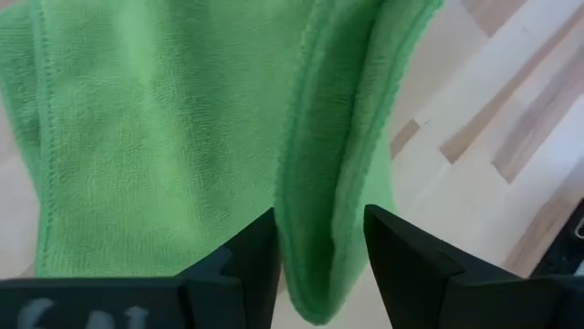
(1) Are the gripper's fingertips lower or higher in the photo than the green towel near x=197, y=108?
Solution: lower
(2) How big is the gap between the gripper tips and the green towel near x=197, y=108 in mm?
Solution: 94 millimetres
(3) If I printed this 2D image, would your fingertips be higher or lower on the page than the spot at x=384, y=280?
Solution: higher
